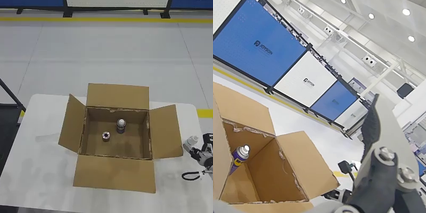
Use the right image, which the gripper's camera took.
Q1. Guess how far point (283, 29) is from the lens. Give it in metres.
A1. about 2.991 m

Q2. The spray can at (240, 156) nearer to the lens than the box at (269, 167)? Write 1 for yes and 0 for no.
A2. 1

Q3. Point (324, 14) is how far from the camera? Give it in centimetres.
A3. about 1012.4 cm

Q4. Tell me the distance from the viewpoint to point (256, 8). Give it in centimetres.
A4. about 247.8 cm

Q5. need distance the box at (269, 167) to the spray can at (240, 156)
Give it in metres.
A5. about 0.137 m

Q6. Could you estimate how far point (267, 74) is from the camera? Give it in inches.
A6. about 136.3 in

